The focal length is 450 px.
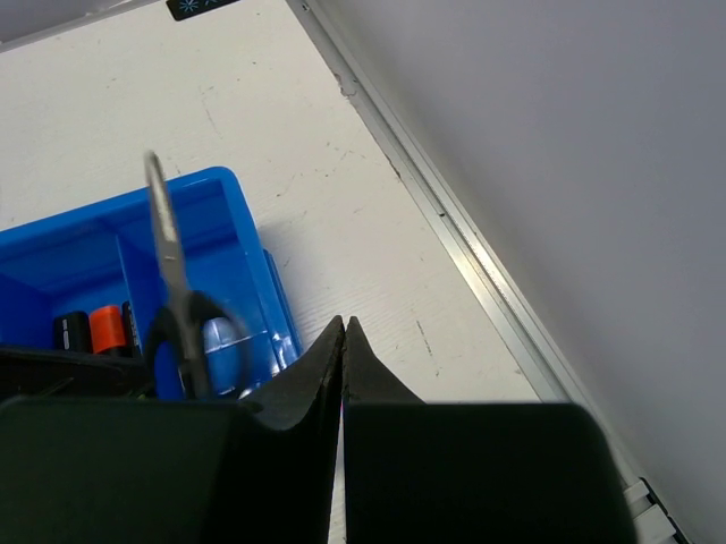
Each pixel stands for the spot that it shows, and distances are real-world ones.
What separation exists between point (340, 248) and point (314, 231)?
1.06 inches

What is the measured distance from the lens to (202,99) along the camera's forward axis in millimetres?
417

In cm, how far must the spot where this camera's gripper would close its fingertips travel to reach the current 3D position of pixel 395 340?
19.9

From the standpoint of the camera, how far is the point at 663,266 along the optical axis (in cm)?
25.4

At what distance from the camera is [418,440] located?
0.03 metres

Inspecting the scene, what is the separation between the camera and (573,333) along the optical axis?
13.91 inches

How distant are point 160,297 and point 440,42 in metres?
0.29

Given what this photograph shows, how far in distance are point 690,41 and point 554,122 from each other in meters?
0.09

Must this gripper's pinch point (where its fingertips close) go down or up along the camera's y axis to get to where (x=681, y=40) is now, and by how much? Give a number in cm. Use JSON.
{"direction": "up", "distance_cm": 12.1}

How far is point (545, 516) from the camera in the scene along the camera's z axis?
0.096 ft

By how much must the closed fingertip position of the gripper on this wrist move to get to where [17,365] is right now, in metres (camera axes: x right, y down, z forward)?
(-0.145, 0.021, 0.042)

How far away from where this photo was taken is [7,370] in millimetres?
190

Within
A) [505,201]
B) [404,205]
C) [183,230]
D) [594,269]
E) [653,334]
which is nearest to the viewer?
[653,334]

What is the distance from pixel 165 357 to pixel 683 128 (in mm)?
318

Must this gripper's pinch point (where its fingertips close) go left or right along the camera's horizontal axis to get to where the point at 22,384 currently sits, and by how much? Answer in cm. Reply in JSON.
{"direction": "left", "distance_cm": 14.4}

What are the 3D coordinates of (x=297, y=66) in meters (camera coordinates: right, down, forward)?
(-0.064, -0.208, 0.432)

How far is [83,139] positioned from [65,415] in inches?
17.91

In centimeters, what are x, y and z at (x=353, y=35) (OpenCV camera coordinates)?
(-1.0, -24.6, 44.6)

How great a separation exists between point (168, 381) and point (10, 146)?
286 mm

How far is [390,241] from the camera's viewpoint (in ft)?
1.22

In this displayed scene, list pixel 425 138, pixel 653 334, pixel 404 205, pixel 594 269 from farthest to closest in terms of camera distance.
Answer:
pixel 425 138, pixel 404 205, pixel 594 269, pixel 653 334

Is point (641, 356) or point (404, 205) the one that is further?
point (404, 205)

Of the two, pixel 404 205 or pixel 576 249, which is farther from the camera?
pixel 404 205

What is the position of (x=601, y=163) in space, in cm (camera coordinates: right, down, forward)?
(14.1, -6.8, 26.0)

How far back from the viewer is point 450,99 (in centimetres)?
36.5

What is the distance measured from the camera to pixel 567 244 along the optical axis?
1.042 feet
